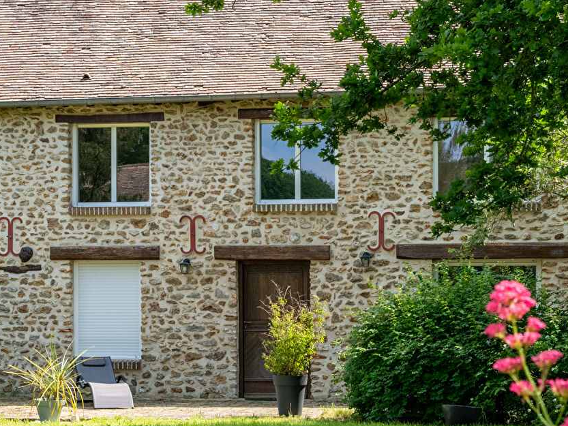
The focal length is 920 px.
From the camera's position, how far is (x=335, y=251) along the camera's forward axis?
560 inches

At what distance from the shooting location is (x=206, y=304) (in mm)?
14488

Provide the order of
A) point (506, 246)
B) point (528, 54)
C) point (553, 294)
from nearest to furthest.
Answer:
point (528, 54) → point (553, 294) → point (506, 246)

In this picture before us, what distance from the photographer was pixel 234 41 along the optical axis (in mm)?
15490

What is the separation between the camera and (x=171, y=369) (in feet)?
47.6

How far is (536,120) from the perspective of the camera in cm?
748

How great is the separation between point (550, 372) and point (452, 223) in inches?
142

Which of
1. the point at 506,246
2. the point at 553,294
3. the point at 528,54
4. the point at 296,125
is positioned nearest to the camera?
the point at 528,54

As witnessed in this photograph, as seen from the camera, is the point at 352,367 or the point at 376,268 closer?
the point at 352,367

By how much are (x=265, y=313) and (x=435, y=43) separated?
807 cm

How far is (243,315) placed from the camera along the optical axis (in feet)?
48.0

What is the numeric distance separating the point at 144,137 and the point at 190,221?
1.64m

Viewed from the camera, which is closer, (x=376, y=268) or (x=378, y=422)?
(x=378, y=422)

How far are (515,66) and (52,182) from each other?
9675 millimetres

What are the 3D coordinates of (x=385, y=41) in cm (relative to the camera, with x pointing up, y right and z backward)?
(274, 162, -1468)

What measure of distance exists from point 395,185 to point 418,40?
662 cm

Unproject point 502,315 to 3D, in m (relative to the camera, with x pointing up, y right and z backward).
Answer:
(-0.29, 0.62, -2.63)

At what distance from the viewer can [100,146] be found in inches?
592

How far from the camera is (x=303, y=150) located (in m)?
14.5

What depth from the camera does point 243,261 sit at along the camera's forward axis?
576 inches

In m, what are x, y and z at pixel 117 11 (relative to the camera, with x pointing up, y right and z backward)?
(3.61, -2.98, -16.52)

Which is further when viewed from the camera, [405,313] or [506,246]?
[506,246]

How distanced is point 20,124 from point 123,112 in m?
1.70
